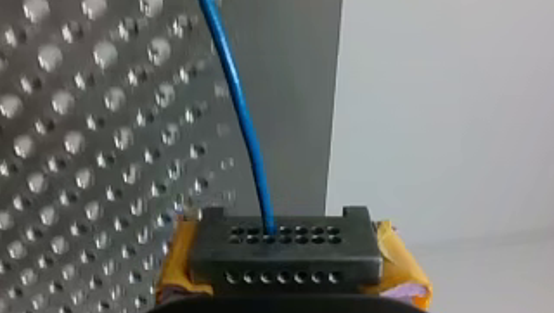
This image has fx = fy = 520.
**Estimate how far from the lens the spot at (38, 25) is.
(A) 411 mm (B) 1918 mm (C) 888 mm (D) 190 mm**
(D)

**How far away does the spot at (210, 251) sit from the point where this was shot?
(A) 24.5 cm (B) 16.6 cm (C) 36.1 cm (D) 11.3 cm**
(D)

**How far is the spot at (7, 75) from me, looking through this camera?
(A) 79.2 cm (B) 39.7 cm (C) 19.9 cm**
(C)

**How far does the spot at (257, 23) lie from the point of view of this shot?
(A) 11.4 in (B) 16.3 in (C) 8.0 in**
(C)

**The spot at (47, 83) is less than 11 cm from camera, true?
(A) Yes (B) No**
(B)

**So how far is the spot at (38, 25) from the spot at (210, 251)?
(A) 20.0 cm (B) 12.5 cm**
(B)

